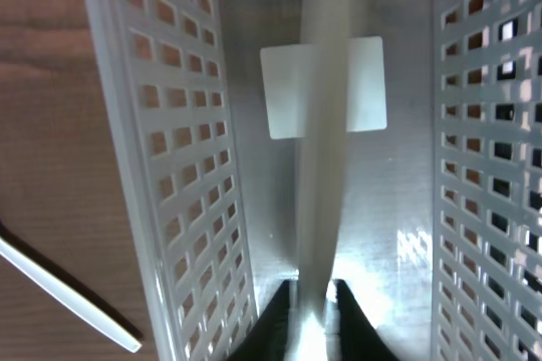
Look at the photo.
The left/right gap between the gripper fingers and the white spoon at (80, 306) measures 13 centimetres left.
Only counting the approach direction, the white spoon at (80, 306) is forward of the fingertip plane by 7 centimetres.
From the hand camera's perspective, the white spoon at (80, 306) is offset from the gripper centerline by 8 centimetres down.
